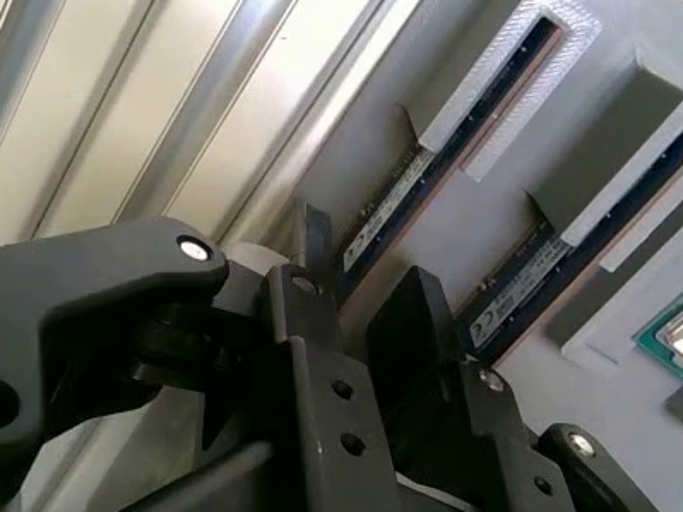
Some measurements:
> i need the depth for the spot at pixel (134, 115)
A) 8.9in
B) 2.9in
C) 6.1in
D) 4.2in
C) 6.1in
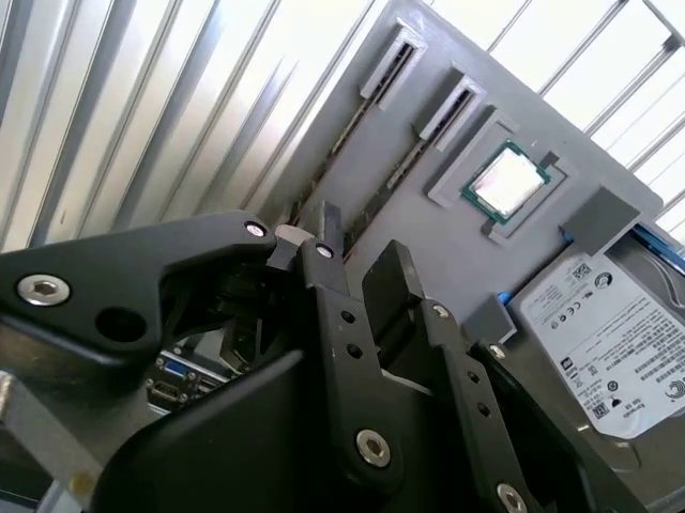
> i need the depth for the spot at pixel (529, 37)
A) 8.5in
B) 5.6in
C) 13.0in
A) 8.5in
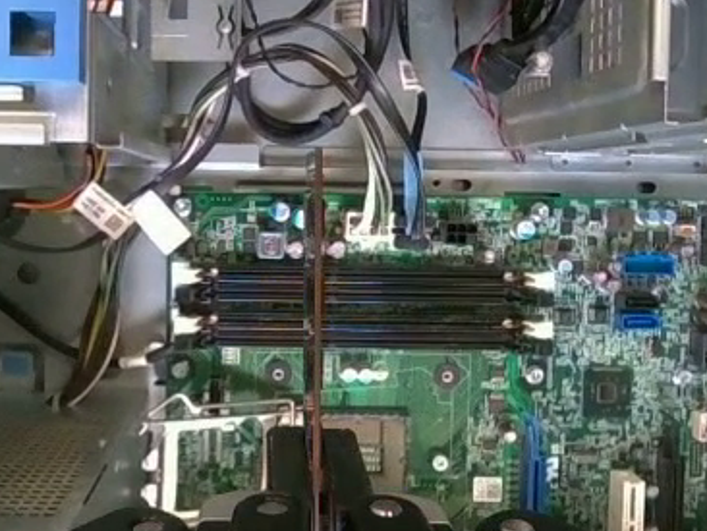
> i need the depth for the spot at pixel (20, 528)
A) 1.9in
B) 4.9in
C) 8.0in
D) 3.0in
C) 8.0in
